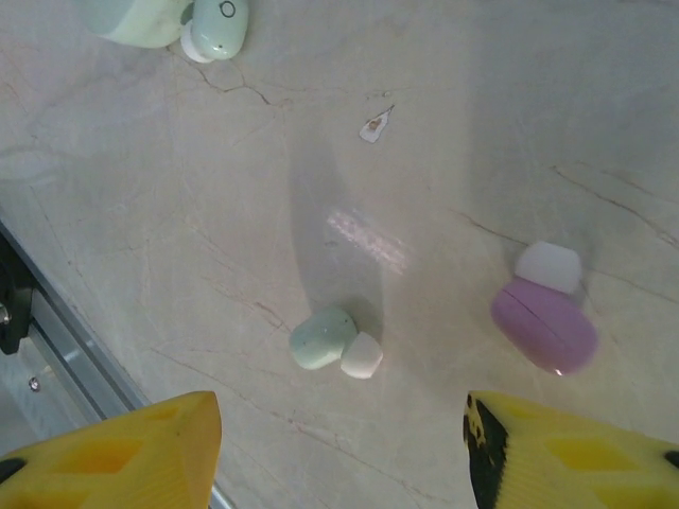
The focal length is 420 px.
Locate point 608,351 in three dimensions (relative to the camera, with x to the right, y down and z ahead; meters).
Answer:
(0.058, 0.020, 0.088)

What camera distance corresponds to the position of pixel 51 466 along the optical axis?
0.062 m

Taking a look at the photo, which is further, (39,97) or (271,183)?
(39,97)

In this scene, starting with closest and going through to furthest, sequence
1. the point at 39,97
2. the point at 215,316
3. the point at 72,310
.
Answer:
1. the point at 215,316
2. the point at 39,97
3. the point at 72,310

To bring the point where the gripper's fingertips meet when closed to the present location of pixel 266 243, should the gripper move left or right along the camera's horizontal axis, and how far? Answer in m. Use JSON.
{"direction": "left", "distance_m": 0.024}

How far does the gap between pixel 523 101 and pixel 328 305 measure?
2.96 inches

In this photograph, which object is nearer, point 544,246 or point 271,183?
point 544,246

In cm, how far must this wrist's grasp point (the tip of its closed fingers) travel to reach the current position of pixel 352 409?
3.9

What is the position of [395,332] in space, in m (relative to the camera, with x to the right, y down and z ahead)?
(0.017, 0.021, 0.116)

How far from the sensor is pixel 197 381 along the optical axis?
17.3 cm

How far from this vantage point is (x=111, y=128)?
0.174 m

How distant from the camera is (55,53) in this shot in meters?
0.188

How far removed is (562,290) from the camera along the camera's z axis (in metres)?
0.083

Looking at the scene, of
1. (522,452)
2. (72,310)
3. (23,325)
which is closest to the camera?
(522,452)

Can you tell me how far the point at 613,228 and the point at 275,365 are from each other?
108 millimetres

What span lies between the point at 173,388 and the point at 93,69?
0.141 m

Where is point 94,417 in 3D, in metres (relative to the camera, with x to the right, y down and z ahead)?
(-0.137, 0.093, 0.237)

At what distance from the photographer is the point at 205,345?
166 mm

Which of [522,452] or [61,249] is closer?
[522,452]

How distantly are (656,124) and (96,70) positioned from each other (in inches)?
7.66

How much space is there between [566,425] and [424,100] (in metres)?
0.075

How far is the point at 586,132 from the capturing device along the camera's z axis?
3.26 inches

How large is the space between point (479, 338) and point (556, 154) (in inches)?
1.82

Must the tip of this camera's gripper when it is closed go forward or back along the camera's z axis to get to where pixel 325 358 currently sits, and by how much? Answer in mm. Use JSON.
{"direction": "forward", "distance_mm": 23}

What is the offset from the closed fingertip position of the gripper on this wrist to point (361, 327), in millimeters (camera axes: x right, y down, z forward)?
(6, -14, 29)

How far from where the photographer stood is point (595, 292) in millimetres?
87

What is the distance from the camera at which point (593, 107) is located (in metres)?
0.081
